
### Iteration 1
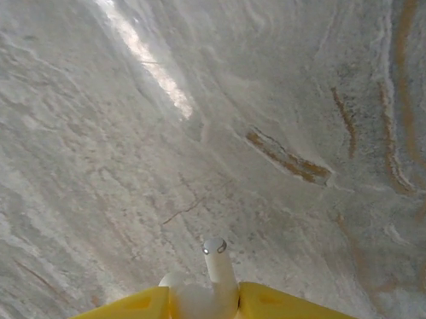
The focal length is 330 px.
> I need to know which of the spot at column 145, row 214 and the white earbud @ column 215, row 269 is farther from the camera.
The spot at column 145, row 214

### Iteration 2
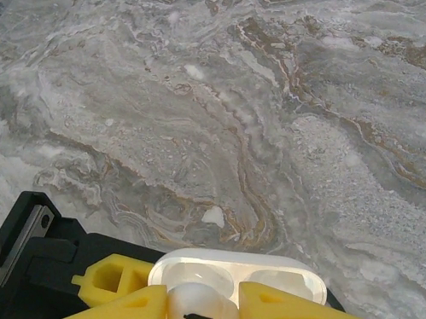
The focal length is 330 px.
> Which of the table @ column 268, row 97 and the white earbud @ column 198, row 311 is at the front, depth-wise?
The white earbud
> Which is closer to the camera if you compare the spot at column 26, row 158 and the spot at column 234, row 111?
The spot at column 234, row 111
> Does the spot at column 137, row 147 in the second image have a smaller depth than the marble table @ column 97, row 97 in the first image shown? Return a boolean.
False
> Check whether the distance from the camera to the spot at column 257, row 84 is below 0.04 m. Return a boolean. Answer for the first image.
False
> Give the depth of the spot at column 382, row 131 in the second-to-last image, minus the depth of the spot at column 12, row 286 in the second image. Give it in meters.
-0.038 m
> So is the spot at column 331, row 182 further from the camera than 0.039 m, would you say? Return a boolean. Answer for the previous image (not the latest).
True
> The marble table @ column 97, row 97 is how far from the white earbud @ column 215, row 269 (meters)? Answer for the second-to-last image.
0.057 m
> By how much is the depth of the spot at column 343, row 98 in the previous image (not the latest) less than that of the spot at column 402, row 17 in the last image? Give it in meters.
0.267 m
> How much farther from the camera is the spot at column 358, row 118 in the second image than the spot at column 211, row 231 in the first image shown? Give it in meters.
0.196 m
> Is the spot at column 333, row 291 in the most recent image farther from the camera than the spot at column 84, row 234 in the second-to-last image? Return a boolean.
True
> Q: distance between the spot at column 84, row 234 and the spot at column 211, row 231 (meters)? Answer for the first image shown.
0.052 m
